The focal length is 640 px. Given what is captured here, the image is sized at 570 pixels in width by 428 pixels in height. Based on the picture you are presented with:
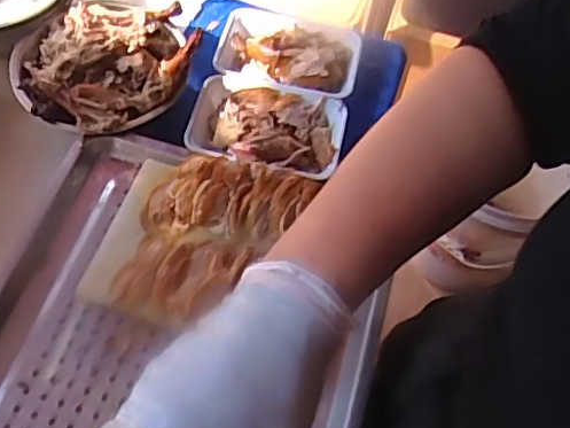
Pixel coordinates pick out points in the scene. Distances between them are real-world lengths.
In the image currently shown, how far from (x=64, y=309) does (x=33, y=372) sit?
5.8 cm

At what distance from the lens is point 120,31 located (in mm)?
681

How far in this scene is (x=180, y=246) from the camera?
0.606 meters

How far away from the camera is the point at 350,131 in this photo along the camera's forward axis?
29.72 inches

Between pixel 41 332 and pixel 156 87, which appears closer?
pixel 41 332

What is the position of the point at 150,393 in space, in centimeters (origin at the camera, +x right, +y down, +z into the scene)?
(-6.1, 8.1, 29.3)

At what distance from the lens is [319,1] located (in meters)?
2.146

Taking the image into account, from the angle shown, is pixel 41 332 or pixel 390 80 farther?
pixel 390 80

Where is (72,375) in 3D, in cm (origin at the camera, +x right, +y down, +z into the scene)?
(-18.4, 14.0, 55.1)

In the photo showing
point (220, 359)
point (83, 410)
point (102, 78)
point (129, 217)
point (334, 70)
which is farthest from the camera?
point (334, 70)

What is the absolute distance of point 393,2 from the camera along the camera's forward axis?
148.3 cm

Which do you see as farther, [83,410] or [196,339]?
[83,410]

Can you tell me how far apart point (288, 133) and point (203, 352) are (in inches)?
17.81

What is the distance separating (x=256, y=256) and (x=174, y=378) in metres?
0.319

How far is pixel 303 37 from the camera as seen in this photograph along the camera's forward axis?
0.804 meters

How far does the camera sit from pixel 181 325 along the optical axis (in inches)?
22.51

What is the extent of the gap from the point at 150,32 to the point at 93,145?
0.450 ft

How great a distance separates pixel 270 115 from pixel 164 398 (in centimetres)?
48.5

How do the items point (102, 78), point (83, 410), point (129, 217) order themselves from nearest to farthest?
point (83, 410), point (129, 217), point (102, 78)

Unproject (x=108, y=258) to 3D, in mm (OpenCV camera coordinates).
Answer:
(-163, 41, 584)

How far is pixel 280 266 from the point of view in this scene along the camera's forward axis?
0.328 metres

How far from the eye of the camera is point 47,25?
28.05 inches

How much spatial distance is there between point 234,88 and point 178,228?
21.8cm
